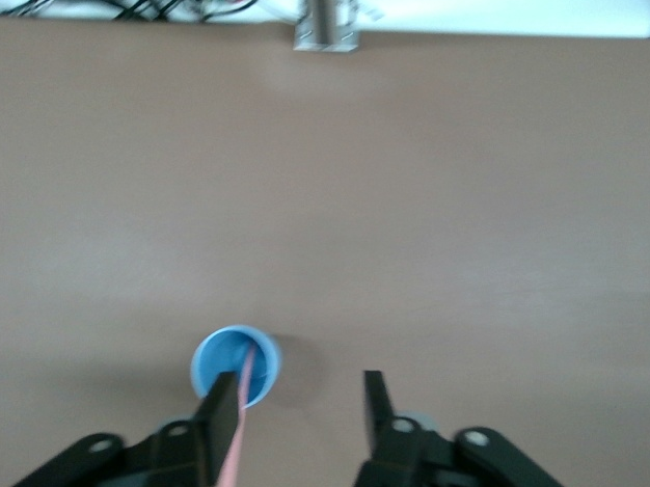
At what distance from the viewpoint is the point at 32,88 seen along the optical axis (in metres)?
0.566

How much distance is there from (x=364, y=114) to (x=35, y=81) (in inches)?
18.49

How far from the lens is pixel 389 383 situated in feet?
1.540

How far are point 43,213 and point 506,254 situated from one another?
60.1 cm

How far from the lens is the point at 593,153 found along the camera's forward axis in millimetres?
503

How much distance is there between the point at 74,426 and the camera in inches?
18.92

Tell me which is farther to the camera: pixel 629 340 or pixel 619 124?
pixel 619 124

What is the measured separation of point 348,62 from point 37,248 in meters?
0.480

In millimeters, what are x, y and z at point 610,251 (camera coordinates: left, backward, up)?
(-346, -481, -10)

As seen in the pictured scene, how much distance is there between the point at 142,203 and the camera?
52.6 cm

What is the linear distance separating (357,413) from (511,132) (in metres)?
0.400

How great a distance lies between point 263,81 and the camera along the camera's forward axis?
0.546 m

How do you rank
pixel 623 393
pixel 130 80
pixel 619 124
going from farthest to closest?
pixel 130 80
pixel 619 124
pixel 623 393

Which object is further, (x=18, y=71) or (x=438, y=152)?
(x=18, y=71)

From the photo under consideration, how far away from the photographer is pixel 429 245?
495 millimetres

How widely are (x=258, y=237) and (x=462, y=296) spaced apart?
262mm

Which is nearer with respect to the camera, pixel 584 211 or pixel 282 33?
pixel 584 211

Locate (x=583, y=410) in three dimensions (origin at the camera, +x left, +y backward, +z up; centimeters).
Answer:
(-29.4, -45.2, -19.1)

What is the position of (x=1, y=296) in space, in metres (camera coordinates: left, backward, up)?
(0.417, -0.515, -0.068)

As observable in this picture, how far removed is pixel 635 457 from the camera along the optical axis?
1.447 ft

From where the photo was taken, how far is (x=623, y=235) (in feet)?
1.586

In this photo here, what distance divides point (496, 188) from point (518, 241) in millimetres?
71

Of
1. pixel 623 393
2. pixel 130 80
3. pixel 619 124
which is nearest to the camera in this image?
pixel 623 393
